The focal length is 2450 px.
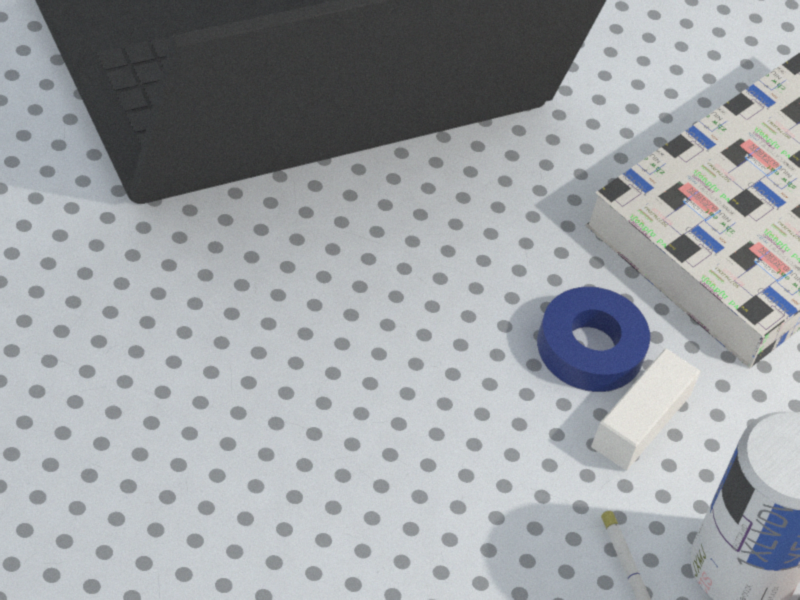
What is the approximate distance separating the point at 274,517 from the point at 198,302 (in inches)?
6.40

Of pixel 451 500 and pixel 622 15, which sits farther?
pixel 622 15

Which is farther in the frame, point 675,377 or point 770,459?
point 675,377

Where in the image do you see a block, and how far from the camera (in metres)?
[645,409], 1.489 metres

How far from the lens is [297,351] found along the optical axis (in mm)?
1514

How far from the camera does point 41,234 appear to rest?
1540mm

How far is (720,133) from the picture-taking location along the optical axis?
1.632 meters

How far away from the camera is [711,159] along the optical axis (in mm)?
1616

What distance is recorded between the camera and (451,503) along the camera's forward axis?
57.54 inches

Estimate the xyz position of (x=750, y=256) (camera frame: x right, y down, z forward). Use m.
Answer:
(0.225, -0.028, 1.569)

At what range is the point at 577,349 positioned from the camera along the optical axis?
1522 millimetres

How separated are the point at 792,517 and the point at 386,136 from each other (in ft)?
1.351

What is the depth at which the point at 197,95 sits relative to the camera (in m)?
1.459

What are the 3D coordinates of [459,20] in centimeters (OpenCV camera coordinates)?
(3.7, -17.2, 150.2)

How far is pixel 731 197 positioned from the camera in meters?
1.598

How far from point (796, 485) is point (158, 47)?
54.5 cm

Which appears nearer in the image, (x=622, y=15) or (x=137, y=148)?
(x=137, y=148)

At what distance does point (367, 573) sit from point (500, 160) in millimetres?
340

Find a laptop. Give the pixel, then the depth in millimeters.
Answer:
(299, 77), 1488 millimeters
